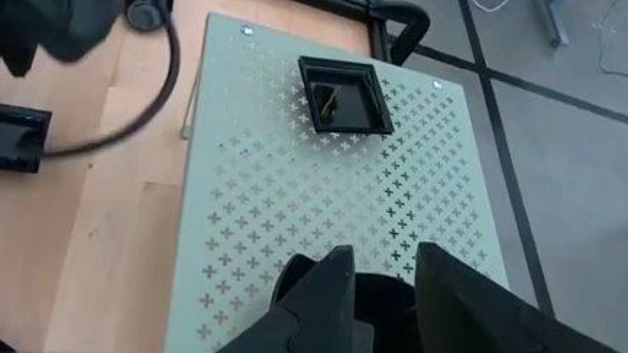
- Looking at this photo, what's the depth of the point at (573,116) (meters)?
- 2.357 m
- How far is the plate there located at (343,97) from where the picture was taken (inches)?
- 13.6 in
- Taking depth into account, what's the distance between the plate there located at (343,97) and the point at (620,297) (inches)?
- 78.8 in
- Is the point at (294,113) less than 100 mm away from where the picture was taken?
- no
